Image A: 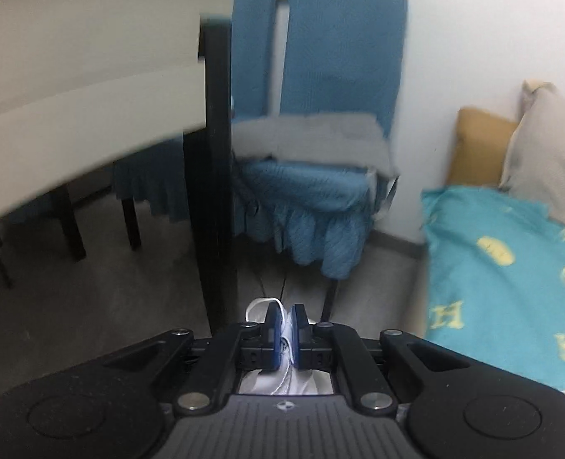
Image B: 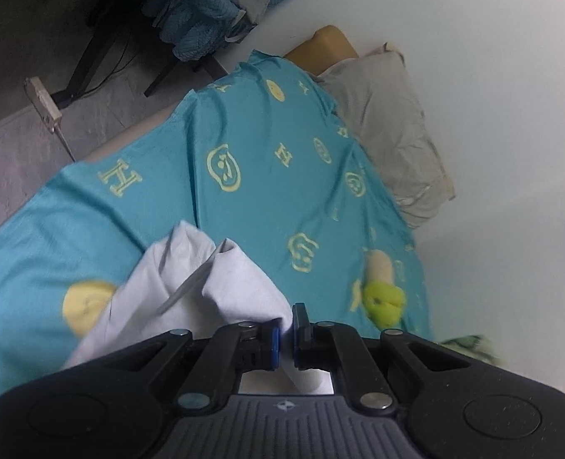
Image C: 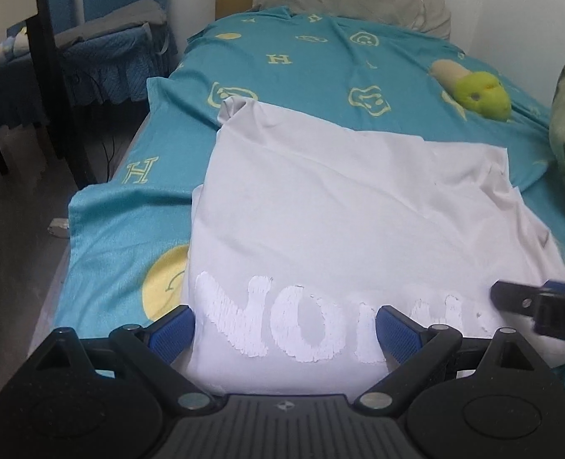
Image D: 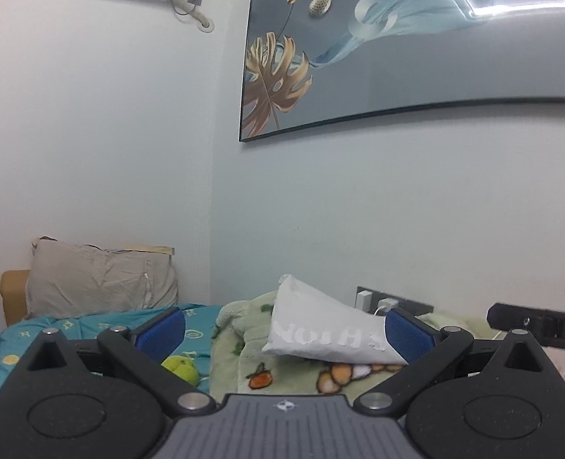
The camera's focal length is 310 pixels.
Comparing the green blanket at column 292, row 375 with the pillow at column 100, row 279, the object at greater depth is the pillow.
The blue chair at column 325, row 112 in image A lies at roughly 93 centimeters from the camera.
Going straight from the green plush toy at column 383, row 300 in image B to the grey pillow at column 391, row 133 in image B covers 65 centimeters.
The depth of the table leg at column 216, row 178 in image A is 41 centimeters.
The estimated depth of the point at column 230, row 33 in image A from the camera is 32 centimeters.
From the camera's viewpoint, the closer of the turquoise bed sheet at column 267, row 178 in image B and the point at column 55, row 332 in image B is the point at column 55, row 332 in image B.
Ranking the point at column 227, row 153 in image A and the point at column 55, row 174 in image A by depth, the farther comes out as the point at column 227, row 153 in image A.
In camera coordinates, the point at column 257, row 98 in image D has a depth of 129 centimeters.
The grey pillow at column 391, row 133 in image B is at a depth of 104 centimeters.
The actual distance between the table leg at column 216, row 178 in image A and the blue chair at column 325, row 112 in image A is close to 64 centimeters.
